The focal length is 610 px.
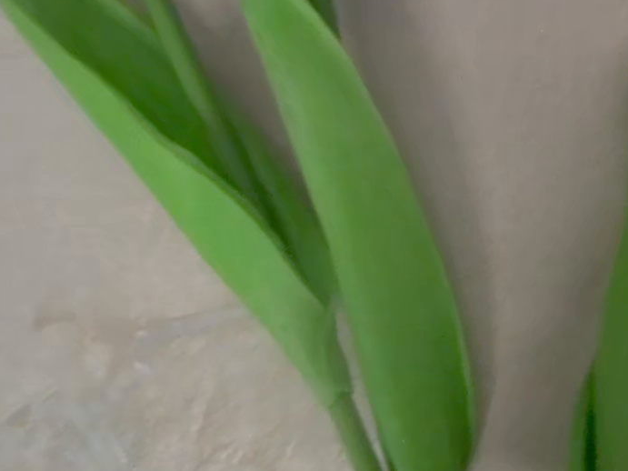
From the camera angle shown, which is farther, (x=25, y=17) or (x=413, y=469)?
(x=25, y=17)

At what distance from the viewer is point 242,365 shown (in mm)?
132

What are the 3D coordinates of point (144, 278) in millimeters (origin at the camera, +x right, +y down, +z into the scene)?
(-32, 9, 140)

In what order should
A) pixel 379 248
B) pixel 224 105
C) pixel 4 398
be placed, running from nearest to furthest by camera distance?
pixel 379 248 → pixel 224 105 → pixel 4 398

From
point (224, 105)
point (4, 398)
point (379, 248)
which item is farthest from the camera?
point (4, 398)

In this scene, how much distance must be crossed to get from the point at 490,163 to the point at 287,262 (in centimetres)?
4.3

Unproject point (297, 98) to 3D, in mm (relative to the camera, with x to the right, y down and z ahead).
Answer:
(-1, -20, 103)

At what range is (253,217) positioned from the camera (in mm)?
110

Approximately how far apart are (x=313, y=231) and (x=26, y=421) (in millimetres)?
72

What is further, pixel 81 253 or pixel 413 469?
pixel 81 253

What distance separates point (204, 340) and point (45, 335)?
0.033 m

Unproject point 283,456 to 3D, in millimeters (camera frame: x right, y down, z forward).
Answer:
(-5, 42, 128)

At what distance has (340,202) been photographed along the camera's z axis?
10.4cm

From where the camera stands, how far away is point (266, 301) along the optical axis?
0.114m

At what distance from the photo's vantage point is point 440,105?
0.122 meters

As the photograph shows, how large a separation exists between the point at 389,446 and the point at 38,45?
0.093m

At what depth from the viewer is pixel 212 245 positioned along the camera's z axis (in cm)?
11.6

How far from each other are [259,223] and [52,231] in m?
0.056

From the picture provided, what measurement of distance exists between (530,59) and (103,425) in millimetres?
110

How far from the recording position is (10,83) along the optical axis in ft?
0.500

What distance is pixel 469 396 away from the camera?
0.367 ft

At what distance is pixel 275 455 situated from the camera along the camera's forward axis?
0.422ft
